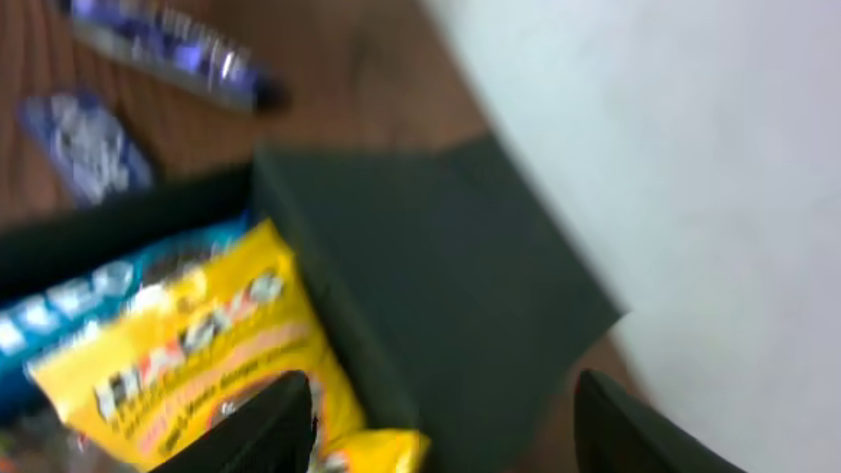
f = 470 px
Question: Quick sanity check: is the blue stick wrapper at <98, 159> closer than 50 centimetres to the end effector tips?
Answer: Yep.

